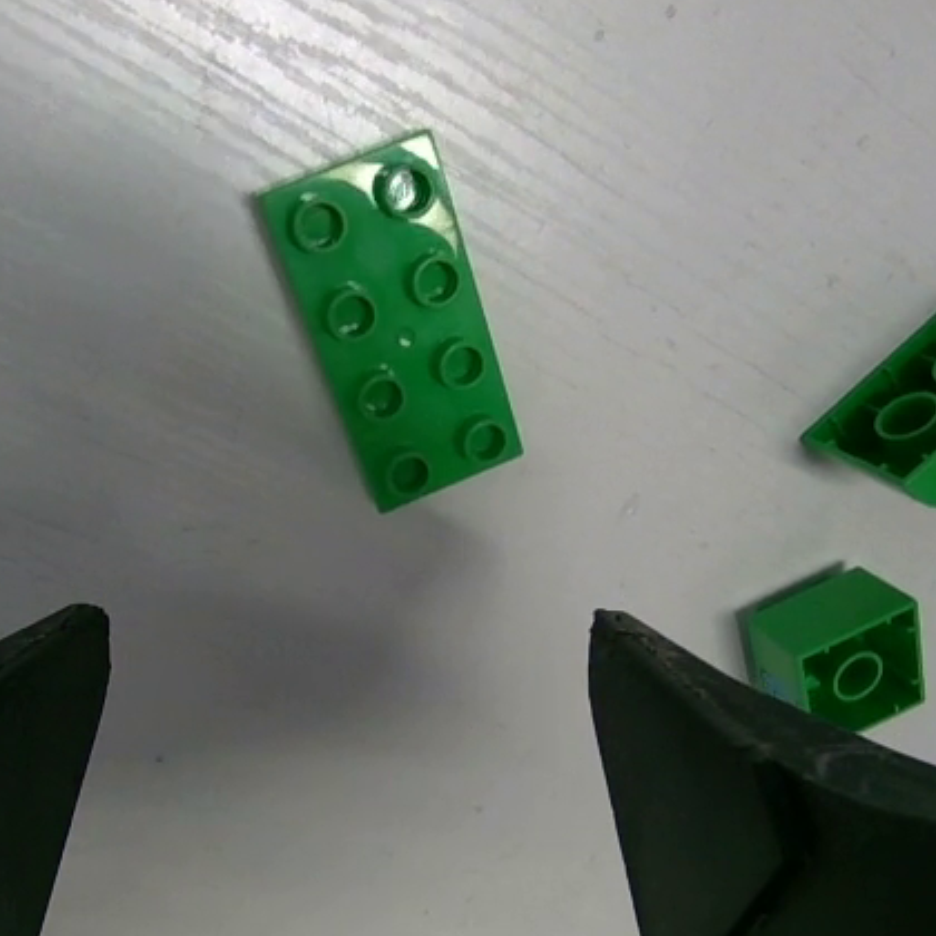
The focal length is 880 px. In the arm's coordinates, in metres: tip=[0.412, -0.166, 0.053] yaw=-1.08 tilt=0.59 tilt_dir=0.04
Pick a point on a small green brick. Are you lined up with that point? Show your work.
Small green brick: pixel (834, 649)
Spot straight below the gripper: (302, 551)
Offset right in the image ≈ 0.120 m
Offset up in the image ≈ -0.030 m
Image right, in the arm's axes = (cos(yaw), sin(yaw)) = (cos(-1.08), sin(-1.08)) = (0.471, -0.882)
Image up, in the arm's axes = (-sin(yaw), cos(yaw)) = (0.882, 0.471)
Move = offset right * image right + offset up * image up = 0.120 * (0.471, -0.882) + (-0.030) * (0.882, 0.471) = (0.030, -0.120) m
Goal = tip + move = (0.412, -0.166) + (0.030, -0.120) = (0.442, -0.286) m
Length of the move = sqrt(0.030^2 + (-0.120)^2) = 0.124 m
Lined up (within 0.02 m)? 0.124 >= 0.02, so no
